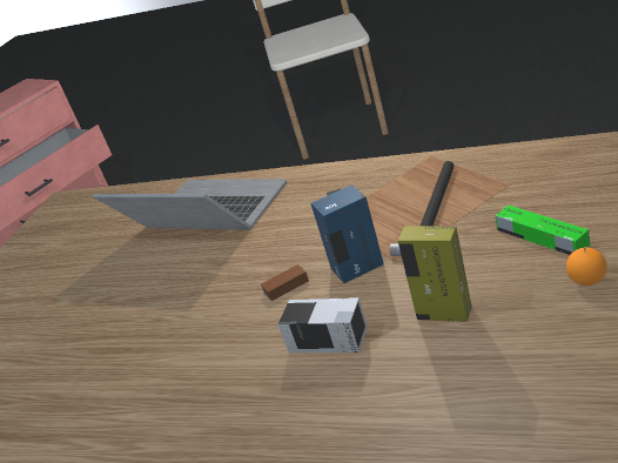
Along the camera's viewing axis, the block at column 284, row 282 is 1.53m out.
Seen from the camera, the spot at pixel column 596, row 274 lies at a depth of 1.29m.
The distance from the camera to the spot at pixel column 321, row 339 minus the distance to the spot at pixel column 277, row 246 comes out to -0.35m.
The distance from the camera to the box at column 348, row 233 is 1.47m.
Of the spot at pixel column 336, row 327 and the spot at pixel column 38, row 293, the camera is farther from the spot at pixel column 38, row 293.
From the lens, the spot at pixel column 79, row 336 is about 1.61m away.
